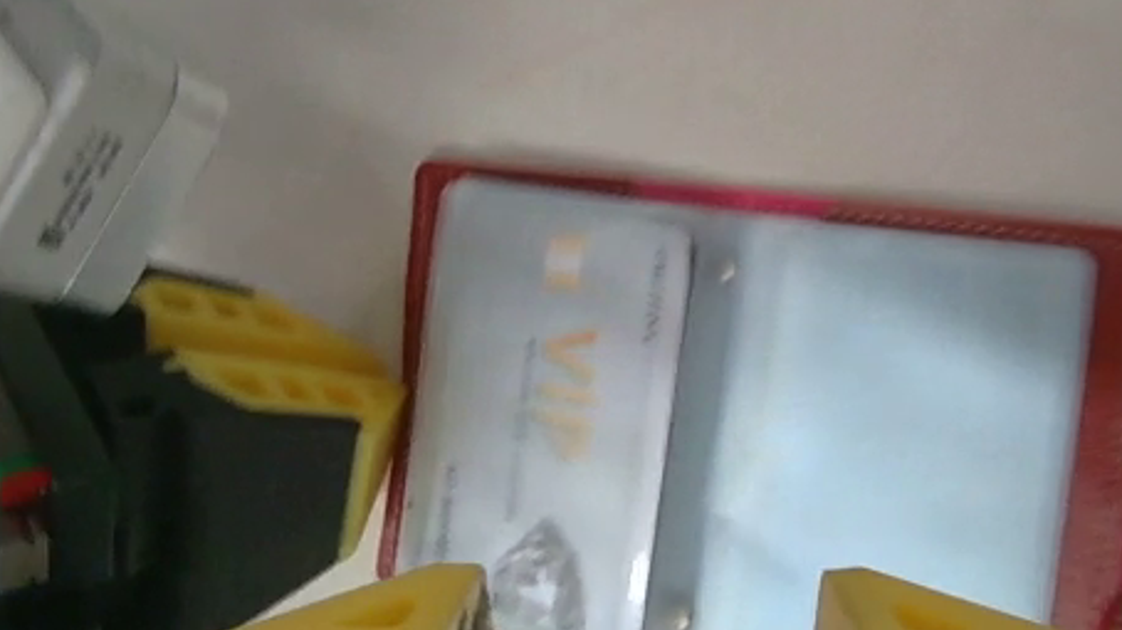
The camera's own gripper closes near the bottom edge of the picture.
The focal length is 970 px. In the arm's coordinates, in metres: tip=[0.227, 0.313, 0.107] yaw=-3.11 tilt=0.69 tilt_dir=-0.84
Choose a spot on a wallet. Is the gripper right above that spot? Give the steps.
Wallet: at (698, 399)
Spot straight below the gripper: (896, 466)
Offset right in the picture ≈ -0.041 m
Offset up in the picture ≈ 0.010 m
Picture right, in the arm's axes = (cos(yaw), sin(yaw)) = (cos(-3.11), sin(-3.11)) = (-1.000, -0.032)
Picture up, in the arm's axes = (-sin(yaw), cos(yaw)) = (0.032, -1.000)
Move = offset right * picture right + offset up * picture up = -0.041 * (-1.000, -0.032) + 0.010 * (0.032, -1.000) = (0.041, -0.009) m
Goal = tip + move = (0.227, 0.313) + (0.041, -0.009) = (0.268, 0.304) m
Length of the move = sqrt(0.041^2 + (-0.009)^2) = 0.042 m
Lined up (within 0.02 m)? 0.042 >= 0.02, so no
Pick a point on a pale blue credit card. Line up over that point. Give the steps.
Pale blue credit card: at (559, 300)
Spot straight below the gripper: (896, 466)
Offset right in the picture ≈ -0.070 m
Offset up in the picture ≈ 0.030 m
Picture right, in the arm's axes = (cos(yaw), sin(yaw)) = (cos(-3.11), sin(-3.11)) = (-1.000, -0.032)
Picture up, in the arm's axes = (-sin(yaw), cos(yaw)) = (0.032, -1.000)
Move = offset right * picture right + offset up * picture up = -0.070 * (-1.000, -0.032) + 0.030 * (0.032, -1.000) = (0.071, -0.028) m
Goal = tip + move = (0.227, 0.313) + (0.071, -0.028) = (0.298, 0.285) m
Length of the move = sqrt(0.071^2 + (-0.028)^2) = 0.076 m
Lined up before the move (within 0.02 m)? 0.076 >= 0.02, so no
